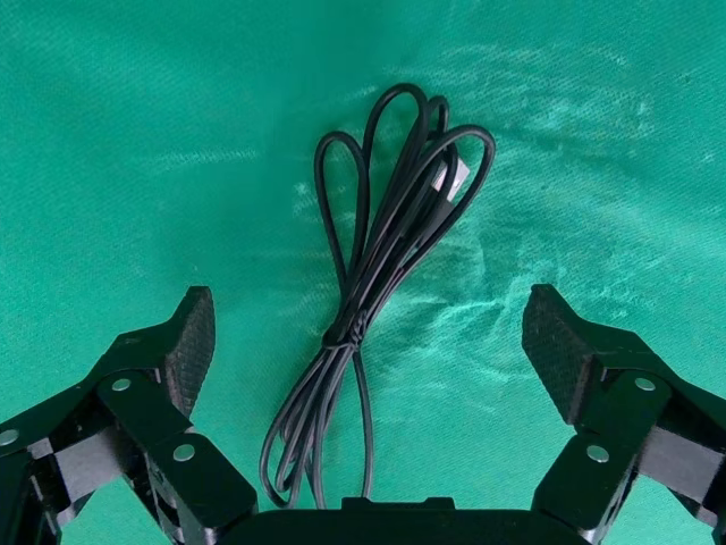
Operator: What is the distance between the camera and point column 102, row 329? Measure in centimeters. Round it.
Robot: 17 cm from the camera.
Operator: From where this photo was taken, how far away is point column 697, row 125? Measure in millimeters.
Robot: Looks like 170 mm.
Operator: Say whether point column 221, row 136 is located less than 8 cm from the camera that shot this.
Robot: No
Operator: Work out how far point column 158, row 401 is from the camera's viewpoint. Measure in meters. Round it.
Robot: Maybe 0.09 m.
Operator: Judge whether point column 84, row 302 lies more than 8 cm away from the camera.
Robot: Yes
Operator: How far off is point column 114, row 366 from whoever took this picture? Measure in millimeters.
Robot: Estimated at 104 mm.
